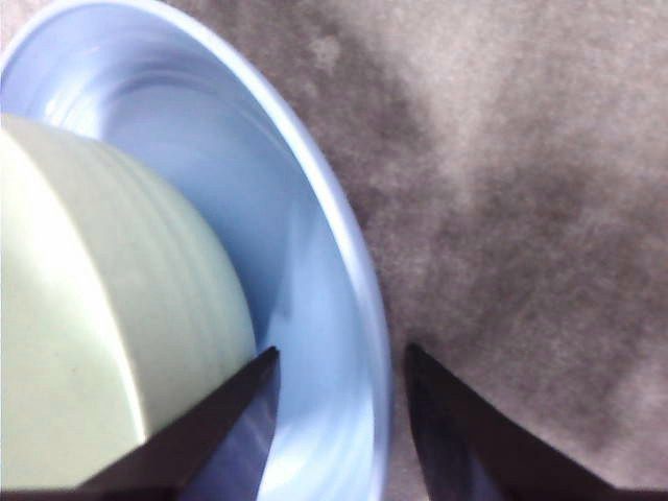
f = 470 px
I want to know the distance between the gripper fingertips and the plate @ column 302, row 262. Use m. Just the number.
0.029
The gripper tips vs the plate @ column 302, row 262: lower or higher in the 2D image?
lower
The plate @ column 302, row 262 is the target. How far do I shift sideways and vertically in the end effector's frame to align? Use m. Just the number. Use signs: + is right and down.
[-0.012, -0.023]
